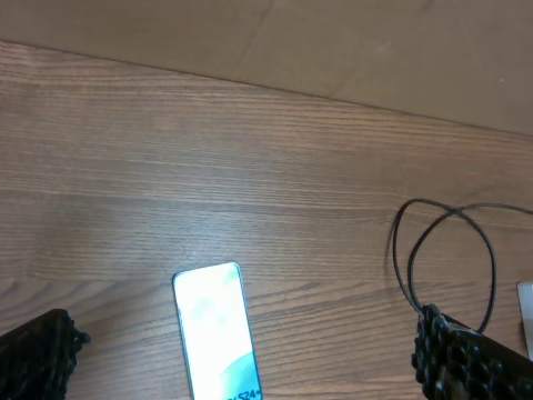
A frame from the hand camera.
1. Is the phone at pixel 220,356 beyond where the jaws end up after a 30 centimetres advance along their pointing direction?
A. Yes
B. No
B.
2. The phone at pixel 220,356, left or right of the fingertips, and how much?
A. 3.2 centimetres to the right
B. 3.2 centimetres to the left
B.
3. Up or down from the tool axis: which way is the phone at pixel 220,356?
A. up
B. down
B.
